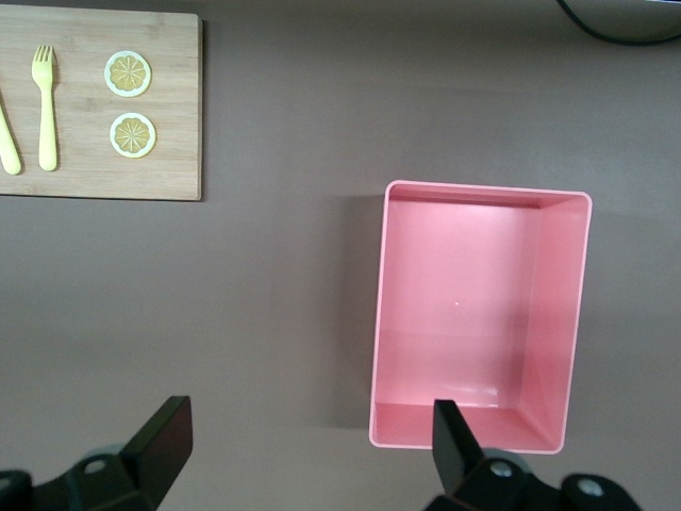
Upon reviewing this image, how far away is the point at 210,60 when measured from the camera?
0.55 metres

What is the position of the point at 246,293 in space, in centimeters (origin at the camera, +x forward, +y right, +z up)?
(58.1, -13.6, -5.1)

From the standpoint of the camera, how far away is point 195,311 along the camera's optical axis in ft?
1.91

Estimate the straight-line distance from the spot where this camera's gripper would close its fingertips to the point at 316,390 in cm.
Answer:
45.4

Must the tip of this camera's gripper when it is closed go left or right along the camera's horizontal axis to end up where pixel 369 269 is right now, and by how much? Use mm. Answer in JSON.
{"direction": "right", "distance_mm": 48}

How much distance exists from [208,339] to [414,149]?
394mm

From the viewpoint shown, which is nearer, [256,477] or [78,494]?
[78,494]

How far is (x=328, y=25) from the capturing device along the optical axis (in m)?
0.55

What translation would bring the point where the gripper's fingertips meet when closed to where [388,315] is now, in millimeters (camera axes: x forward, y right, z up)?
(424, 76, -23)

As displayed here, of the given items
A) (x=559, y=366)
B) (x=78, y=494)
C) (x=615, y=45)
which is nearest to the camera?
(x=78, y=494)

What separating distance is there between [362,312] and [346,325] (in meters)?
0.03

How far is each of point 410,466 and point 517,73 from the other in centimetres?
58.2

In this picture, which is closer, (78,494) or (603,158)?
(78,494)

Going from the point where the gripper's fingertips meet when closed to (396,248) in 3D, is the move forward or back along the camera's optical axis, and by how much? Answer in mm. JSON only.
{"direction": "forward", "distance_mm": 415}

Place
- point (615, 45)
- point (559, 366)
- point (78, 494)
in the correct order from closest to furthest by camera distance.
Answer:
point (78, 494) → point (559, 366) → point (615, 45)

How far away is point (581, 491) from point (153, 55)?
62.1cm

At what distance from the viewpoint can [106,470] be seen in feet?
0.34

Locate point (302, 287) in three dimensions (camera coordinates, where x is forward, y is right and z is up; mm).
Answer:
(582, -57, -43)

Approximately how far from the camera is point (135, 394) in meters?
0.59

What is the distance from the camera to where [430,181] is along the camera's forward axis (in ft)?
1.87

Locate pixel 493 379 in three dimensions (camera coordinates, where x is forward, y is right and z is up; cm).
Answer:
(60.0, 22.0, -17.9)

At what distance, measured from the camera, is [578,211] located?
500 mm

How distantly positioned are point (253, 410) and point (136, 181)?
360 mm

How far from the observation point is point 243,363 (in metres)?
0.59

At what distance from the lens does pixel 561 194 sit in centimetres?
48.5

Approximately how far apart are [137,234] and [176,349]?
0.17 m
